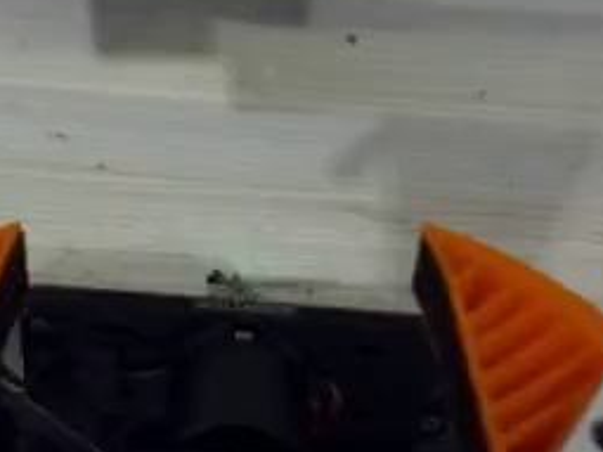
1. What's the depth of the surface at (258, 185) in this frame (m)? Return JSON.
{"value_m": 0.359}
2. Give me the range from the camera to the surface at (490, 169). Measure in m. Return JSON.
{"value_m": 0.361}
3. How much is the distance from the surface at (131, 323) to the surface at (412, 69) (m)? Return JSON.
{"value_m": 0.156}
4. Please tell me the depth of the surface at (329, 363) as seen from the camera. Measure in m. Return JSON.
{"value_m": 0.383}
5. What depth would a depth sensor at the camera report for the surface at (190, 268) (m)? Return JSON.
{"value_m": 0.383}
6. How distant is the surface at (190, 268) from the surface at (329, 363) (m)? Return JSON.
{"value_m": 0.073}
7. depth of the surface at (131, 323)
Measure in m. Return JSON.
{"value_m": 0.365}
